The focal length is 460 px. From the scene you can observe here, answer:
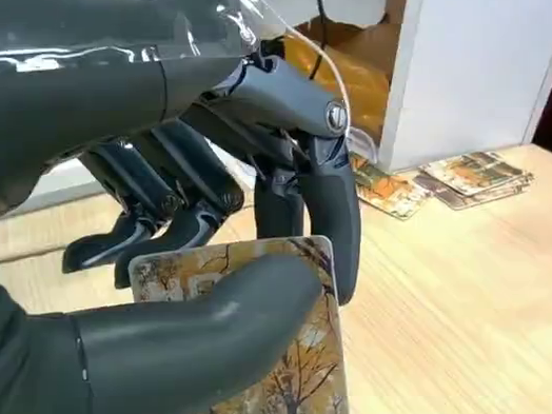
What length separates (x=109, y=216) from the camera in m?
0.312

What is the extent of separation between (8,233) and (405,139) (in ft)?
0.970

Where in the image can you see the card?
(277,400)

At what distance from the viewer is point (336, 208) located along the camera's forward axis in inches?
5.63

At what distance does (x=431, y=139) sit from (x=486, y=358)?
220 mm

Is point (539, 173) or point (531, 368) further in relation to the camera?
point (539, 173)

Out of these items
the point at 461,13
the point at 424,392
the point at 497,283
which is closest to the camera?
the point at 424,392

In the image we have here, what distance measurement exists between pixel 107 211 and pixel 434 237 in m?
0.227

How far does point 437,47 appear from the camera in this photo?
14.01 inches

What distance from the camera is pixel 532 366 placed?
0.736ft

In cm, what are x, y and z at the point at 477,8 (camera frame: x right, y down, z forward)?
(16.3, -16.0, 36.0)

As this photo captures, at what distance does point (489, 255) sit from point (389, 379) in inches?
5.47

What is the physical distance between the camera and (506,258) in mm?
301

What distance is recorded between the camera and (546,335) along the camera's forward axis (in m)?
0.243

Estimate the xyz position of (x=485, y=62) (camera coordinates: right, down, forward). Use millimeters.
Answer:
(183, -126, 391)

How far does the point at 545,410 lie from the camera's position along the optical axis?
20.2 centimetres

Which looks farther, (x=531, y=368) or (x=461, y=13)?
(x=461, y=13)

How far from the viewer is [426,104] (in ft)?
1.228
